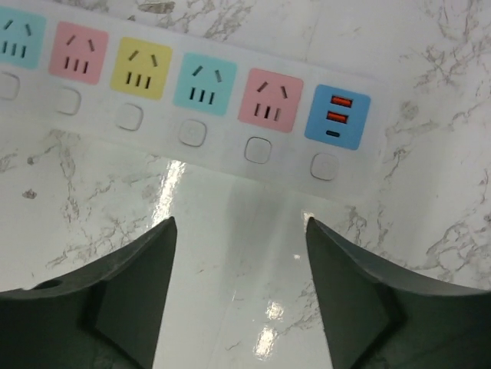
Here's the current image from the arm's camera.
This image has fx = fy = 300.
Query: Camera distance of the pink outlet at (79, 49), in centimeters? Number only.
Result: 21.8
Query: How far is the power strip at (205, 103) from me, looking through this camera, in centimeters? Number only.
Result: 21.6
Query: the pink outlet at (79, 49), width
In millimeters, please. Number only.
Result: 38
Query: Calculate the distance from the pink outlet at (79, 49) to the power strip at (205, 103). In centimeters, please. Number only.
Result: 10.2
